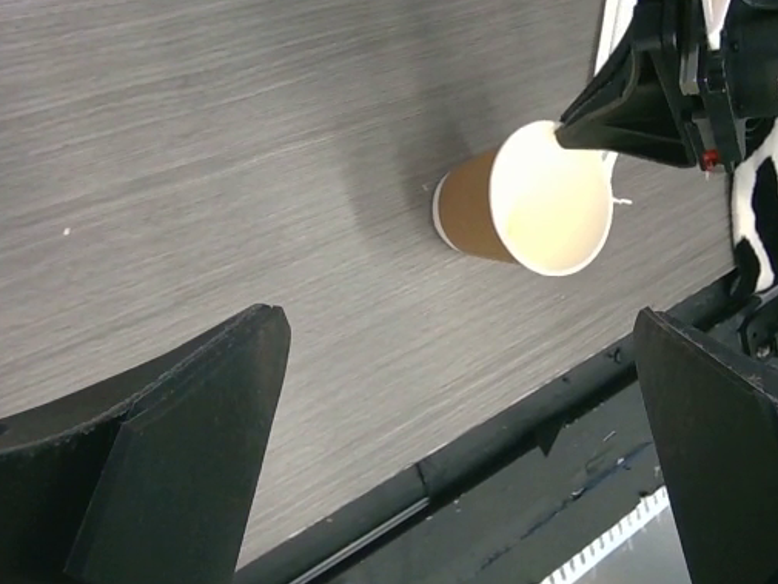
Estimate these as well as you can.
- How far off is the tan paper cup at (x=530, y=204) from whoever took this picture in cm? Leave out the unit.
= 34.1
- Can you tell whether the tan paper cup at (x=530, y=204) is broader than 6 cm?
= yes
